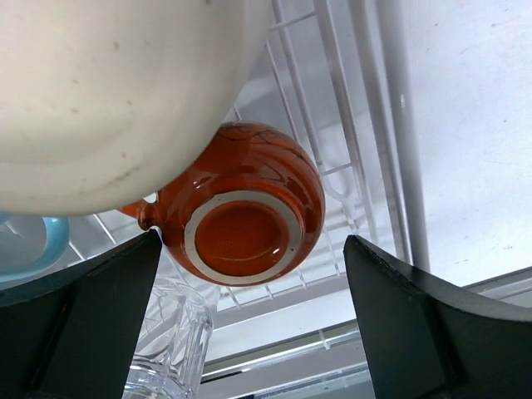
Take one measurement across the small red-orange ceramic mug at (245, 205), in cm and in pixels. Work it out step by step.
Real size ≈ 7.6 cm
Endpoints: (178, 262), (307, 155)
Size in pixels = √((307 − 178)² + (262 − 155)²) = 168 px
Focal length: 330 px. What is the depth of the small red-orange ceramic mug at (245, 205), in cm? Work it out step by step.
Depth = focal length × real size / size in pixels = 330 × 7.6 / 168 = 14.9 cm
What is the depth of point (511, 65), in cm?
21.1
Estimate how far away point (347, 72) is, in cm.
20.8
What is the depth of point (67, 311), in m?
0.081
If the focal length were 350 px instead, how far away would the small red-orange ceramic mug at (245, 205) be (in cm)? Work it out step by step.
Depth = focal length × real size / size in pixels = 350 × 7.6 / 168 = 15.8 cm
